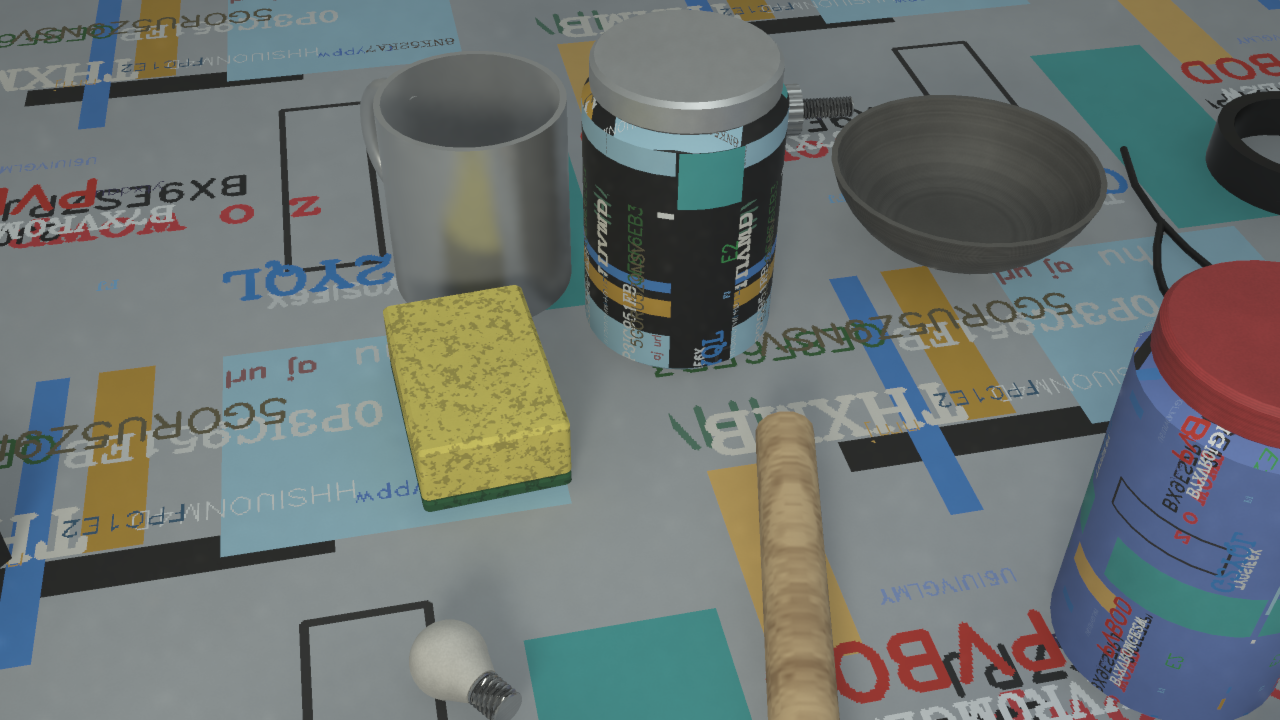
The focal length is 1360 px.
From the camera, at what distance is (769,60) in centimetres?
55.8

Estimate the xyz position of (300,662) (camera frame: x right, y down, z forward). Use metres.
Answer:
(-0.126, 0.112, 0.504)

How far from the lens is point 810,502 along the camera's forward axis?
53.5cm

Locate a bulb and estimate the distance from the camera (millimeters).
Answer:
[461,670], 474 millimeters

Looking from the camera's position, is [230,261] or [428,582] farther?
[230,261]

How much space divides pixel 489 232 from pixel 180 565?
194 millimetres

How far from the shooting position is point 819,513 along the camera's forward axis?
536 mm

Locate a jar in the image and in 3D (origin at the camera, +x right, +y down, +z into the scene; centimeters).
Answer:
(682, 185), at (1.7, -7.1, 55.2)

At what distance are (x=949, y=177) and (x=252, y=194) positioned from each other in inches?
14.72

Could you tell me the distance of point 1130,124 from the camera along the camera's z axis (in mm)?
790

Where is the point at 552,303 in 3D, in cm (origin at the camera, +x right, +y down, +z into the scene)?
(-4.2, -2.7, 66.1)

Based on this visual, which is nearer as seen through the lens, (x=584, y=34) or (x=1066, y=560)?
(x=1066, y=560)

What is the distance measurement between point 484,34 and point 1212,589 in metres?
0.582

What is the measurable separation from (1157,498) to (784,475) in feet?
0.507

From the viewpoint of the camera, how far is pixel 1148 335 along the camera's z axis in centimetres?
44.1

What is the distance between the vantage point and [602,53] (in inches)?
22.07

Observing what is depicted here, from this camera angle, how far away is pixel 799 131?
2.516 feet

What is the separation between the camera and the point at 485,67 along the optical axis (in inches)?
25.53

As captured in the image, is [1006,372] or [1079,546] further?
[1006,372]
